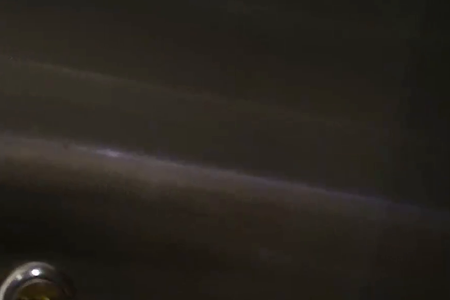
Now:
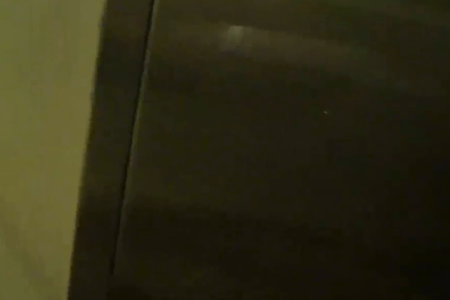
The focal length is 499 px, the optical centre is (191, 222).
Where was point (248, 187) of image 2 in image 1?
out of view
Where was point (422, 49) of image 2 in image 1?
out of view
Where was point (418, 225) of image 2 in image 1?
out of view
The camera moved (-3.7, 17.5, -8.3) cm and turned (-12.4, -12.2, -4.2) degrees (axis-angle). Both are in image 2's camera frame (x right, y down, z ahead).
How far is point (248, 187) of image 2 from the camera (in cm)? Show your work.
In image 1: out of view, so can't triangulate
Depth by eye ≈ 32.2 cm
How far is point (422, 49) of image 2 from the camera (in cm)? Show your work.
In image 1: out of view, so can't triangulate
Depth by eye ≈ 30.9 cm
